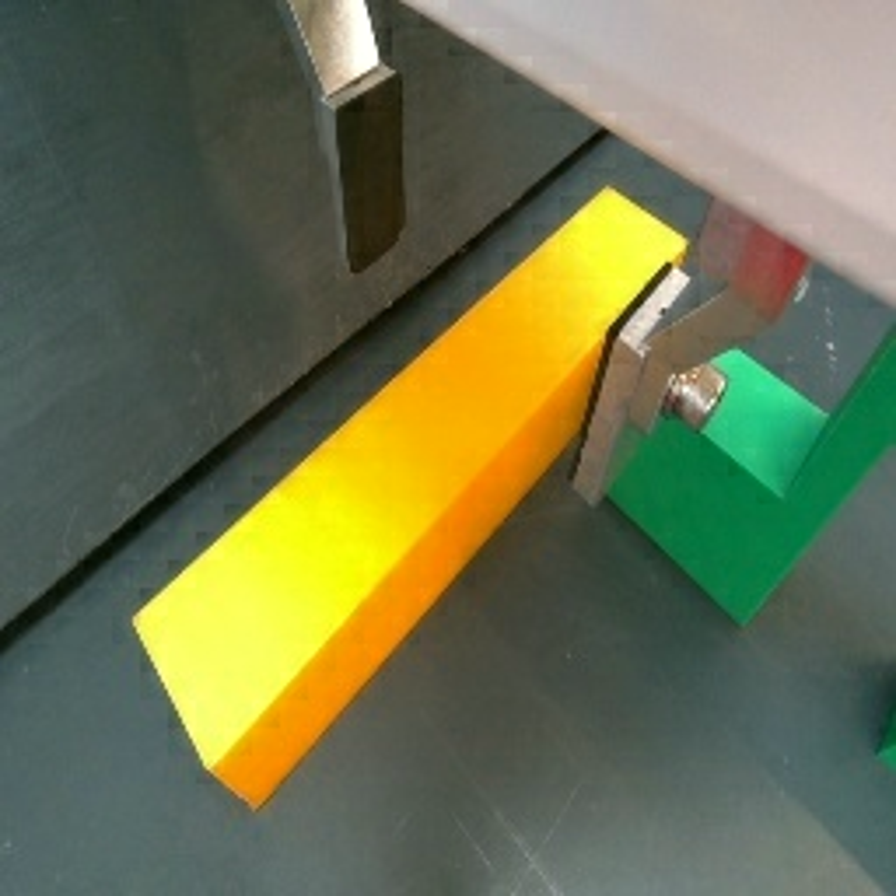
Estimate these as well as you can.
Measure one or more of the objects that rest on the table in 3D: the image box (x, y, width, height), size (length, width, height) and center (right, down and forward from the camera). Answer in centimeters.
- yellow rectangular block: [136, 189, 550, 616], [19.4, 3.9, 3.7], [0.6, 0.1, 18.0] cm

